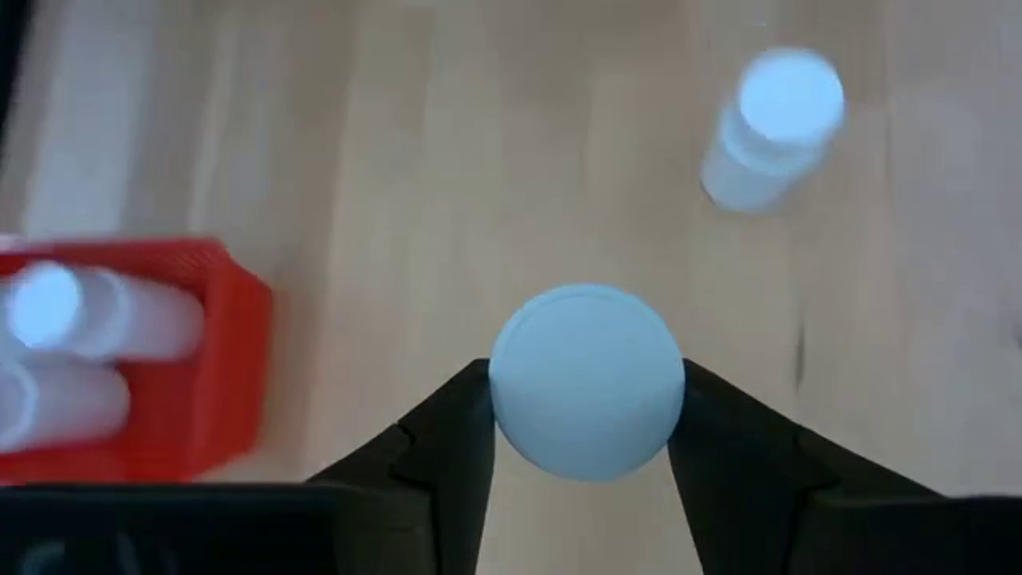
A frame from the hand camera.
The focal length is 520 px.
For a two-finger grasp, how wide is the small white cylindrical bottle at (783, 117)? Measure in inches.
1.6
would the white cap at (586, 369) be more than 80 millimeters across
No
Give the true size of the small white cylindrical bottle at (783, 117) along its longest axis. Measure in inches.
3.0
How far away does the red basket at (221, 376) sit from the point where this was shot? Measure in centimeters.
23.6
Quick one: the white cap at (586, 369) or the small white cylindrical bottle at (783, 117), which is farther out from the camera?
small white cylindrical bottle
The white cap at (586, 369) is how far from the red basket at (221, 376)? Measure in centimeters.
20.8
